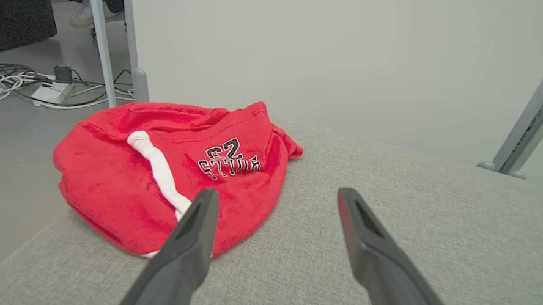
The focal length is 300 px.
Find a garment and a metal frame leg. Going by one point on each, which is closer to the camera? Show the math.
Garment: pixel (150, 151), depth ≈ 27.2 cm
Metal frame leg: pixel (104, 57), depth ≈ 105.4 cm
Compare the depths: 27.2 < 105.4
Answer: garment
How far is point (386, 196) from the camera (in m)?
0.302
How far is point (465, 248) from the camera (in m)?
0.253
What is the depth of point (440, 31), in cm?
61.6
